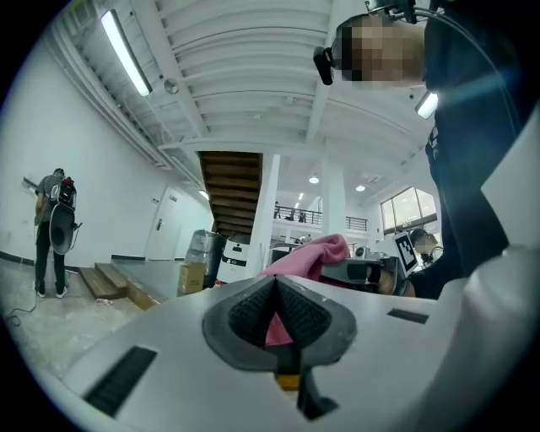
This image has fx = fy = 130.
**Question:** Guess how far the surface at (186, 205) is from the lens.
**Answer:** Estimated at 369.6 cm.

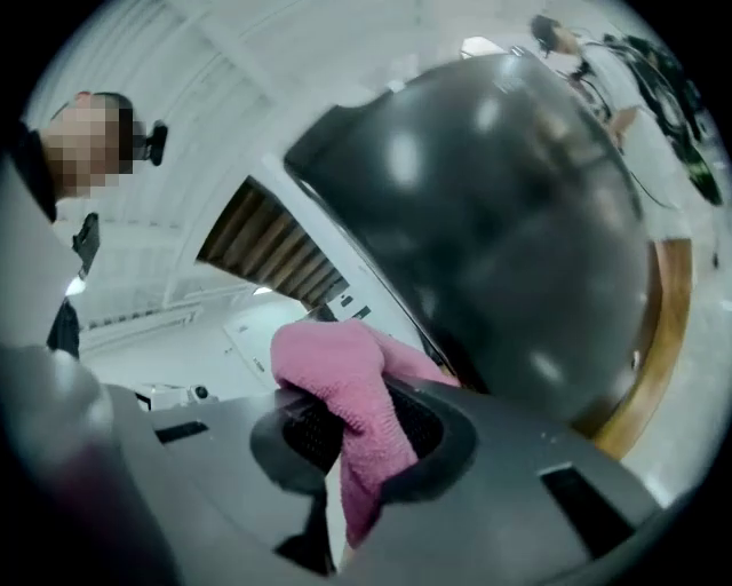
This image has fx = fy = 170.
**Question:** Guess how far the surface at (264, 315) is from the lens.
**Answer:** Estimated at 382.8 cm.

